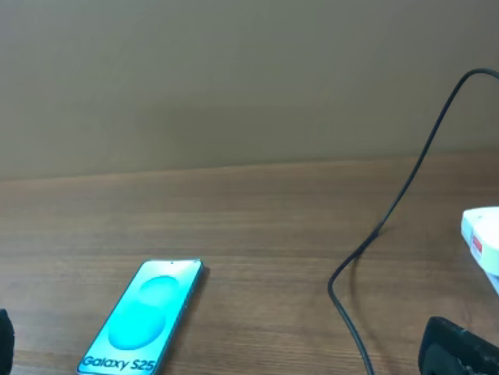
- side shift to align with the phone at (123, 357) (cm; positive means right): -7.5
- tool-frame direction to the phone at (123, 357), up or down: down
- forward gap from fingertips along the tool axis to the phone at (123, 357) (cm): 17.3
